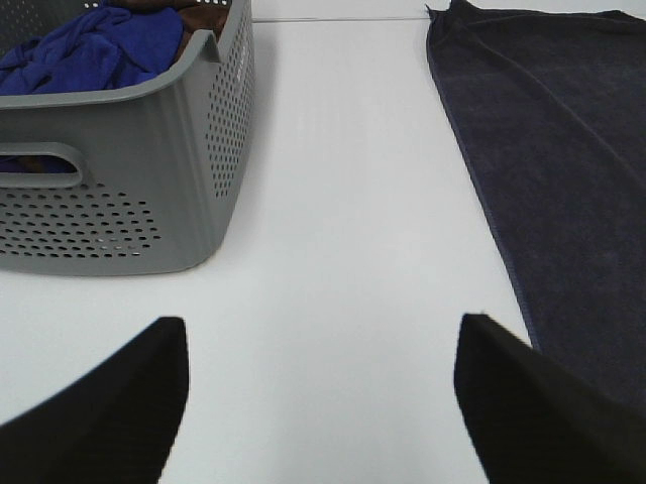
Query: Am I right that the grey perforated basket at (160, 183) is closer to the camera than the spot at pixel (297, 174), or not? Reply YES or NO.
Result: YES.
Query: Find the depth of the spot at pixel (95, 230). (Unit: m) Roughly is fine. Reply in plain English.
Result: From the lens, the spot at pixel (95, 230) is about 0.37 m away.
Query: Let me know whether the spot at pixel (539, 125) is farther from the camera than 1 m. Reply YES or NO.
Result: NO.
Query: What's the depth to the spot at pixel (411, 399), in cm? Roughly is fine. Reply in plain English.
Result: The spot at pixel (411, 399) has a depth from the camera of 36 cm.
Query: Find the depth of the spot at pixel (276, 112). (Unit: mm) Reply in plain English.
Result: The distance from the camera to the spot at pixel (276, 112) is 566 mm.
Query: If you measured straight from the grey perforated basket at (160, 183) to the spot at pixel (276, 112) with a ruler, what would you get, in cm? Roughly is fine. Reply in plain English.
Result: The grey perforated basket at (160, 183) and the spot at pixel (276, 112) are 26 cm apart.
